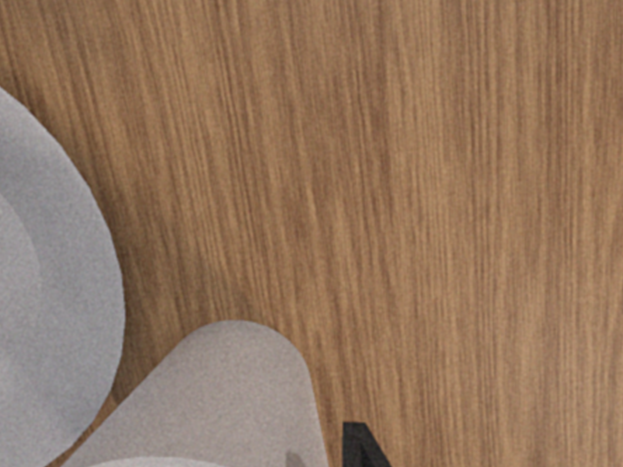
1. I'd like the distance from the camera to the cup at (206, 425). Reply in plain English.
120 mm from the camera.
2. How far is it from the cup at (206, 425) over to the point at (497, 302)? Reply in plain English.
About 119 mm, straight-line.
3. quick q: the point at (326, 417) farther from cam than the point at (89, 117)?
Yes
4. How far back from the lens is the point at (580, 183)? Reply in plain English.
179 mm.
